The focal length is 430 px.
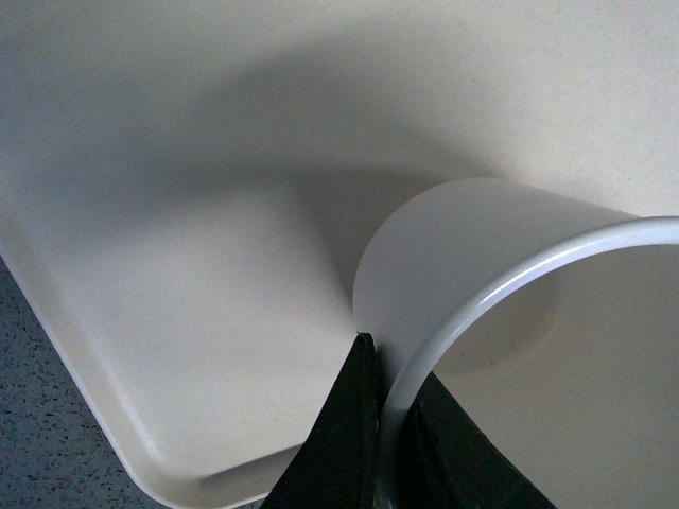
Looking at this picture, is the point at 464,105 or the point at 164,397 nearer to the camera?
the point at 464,105

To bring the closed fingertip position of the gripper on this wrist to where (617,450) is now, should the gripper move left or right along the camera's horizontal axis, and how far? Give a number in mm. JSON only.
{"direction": "right", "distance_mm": 70}

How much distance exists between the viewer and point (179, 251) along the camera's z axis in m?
0.170

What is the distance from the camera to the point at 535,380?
0.155 metres

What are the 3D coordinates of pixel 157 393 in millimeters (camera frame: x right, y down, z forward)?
(-77, 57, 179)

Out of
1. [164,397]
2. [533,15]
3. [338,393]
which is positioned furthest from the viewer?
[164,397]

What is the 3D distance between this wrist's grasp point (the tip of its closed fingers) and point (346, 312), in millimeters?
70

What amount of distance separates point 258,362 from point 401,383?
0.365ft

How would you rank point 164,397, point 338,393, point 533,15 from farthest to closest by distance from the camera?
point 164,397, point 533,15, point 338,393

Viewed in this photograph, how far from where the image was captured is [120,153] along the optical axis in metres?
0.164

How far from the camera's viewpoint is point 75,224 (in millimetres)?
168

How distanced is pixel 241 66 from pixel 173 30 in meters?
0.028

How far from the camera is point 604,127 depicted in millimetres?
160

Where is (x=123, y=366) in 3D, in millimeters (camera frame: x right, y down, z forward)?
(-91, 45, 178)

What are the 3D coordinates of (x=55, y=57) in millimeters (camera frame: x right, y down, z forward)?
(-107, -77, 159)

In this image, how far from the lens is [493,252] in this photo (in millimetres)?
78

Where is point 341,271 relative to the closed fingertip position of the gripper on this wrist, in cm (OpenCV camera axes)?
(-0.8, -1.7, 6.8)

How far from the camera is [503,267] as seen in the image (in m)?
0.070

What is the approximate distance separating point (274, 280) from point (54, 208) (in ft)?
0.303

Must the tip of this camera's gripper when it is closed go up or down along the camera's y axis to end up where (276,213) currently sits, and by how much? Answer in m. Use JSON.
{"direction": "up", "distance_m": 0.040}

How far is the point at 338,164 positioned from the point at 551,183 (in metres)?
0.082

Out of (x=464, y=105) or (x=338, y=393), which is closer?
(x=338, y=393)

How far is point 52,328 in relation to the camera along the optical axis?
171mm

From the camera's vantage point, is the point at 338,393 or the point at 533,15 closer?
the point at 338,393

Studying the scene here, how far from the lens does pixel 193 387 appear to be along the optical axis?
0.179 metres
